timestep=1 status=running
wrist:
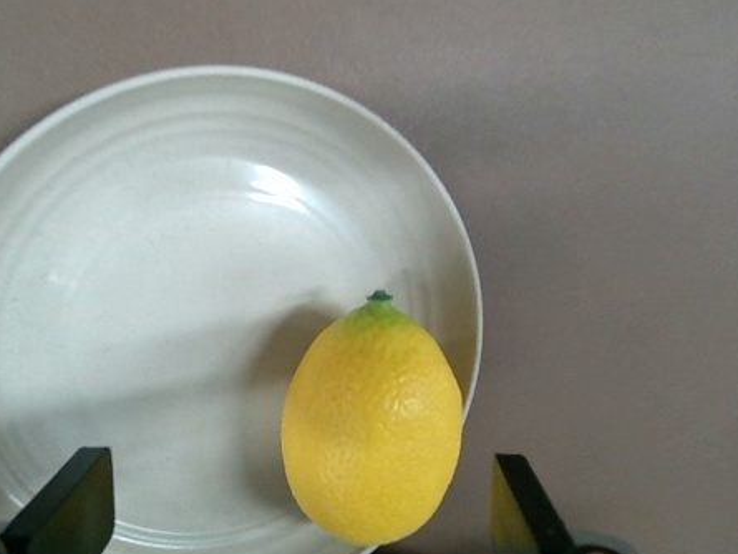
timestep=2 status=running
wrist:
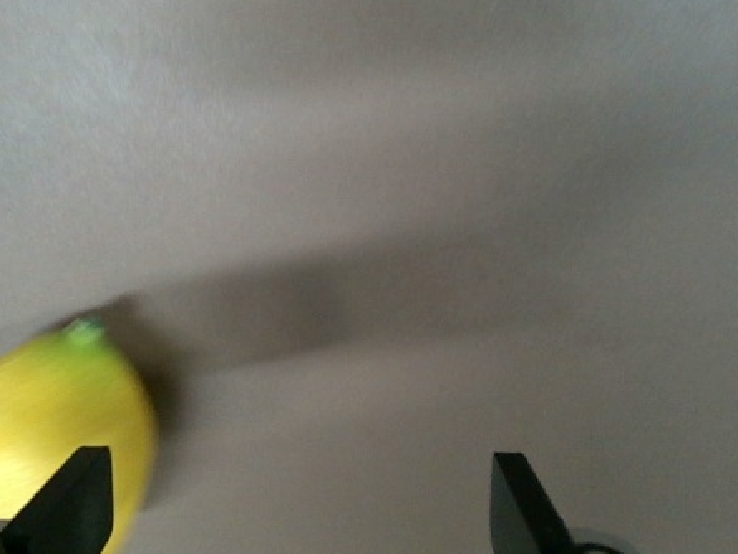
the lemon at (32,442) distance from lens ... 17.8 centimetres
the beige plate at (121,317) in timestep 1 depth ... 22.3 centimetres
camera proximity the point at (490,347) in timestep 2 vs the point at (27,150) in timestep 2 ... The point at (27,150) in timestep 2
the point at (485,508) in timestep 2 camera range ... 25.4 centimetres
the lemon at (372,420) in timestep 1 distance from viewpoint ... 20.6 centimetres
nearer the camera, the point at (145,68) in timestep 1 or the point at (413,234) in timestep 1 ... The point at (145,68) in timestep 1
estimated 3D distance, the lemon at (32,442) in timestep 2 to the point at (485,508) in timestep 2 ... 16.4 centimetres
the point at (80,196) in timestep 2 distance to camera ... 20.1 centimetres
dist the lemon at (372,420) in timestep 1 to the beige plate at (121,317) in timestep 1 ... 9.5 centimetres
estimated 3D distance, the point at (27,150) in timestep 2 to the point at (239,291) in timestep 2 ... 8.0 centimetres
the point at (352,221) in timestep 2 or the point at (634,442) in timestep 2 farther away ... The point at (634,442) in timestep 2
